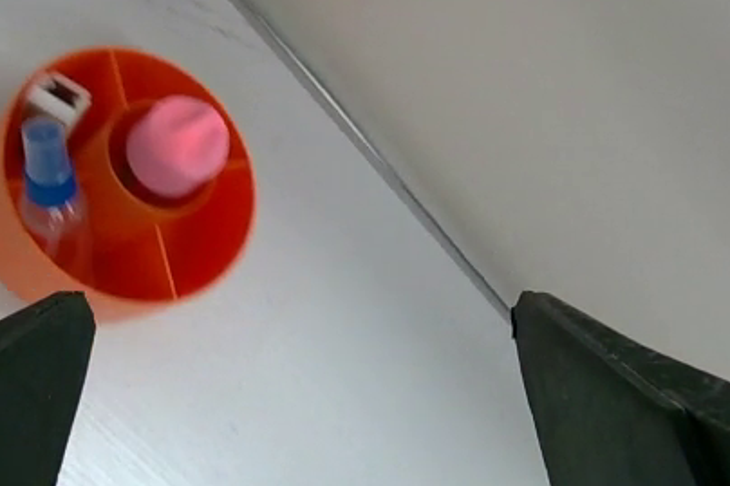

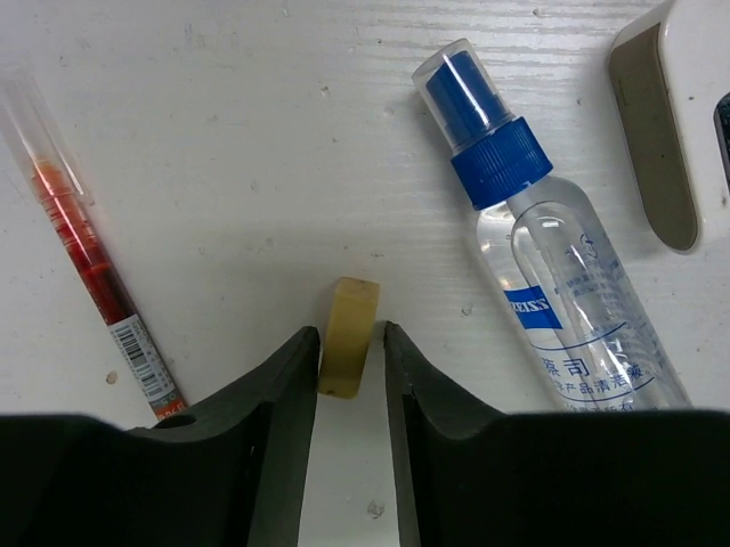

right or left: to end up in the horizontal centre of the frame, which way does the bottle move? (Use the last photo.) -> left
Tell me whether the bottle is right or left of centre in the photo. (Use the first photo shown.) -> left
